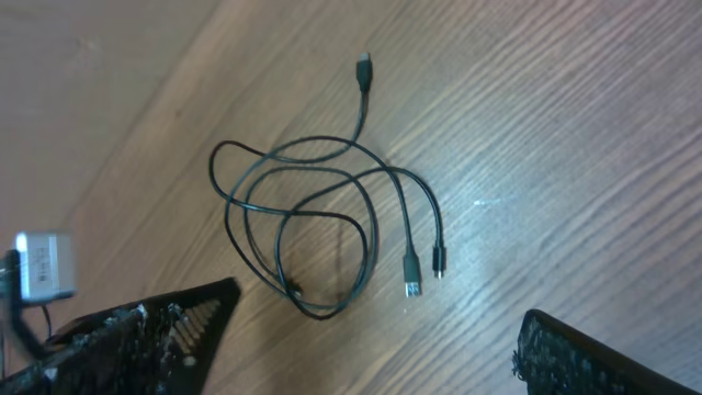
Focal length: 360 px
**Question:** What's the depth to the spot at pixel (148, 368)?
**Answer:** 84 mm

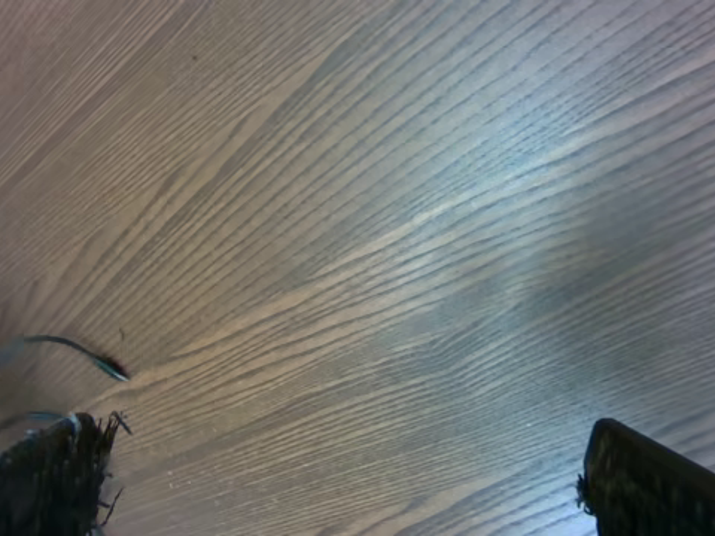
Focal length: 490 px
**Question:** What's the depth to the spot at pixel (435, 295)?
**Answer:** 300 mm

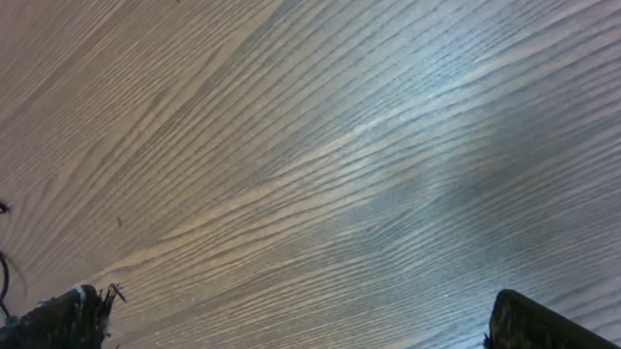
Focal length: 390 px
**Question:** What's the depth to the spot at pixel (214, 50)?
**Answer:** 333 mm

